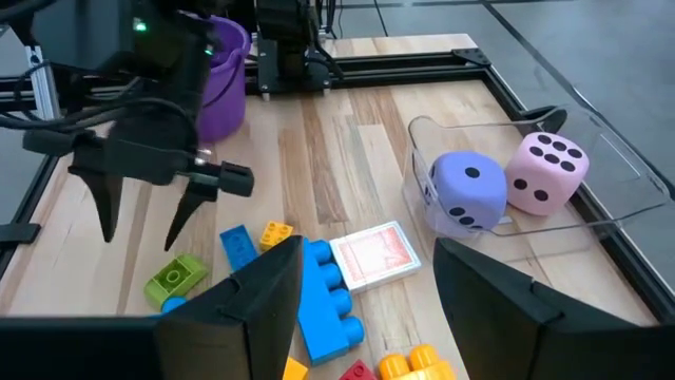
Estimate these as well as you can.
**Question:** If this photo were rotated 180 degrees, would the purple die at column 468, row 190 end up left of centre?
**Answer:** Yes

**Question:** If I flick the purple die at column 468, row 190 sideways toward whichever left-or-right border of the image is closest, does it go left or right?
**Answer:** Right

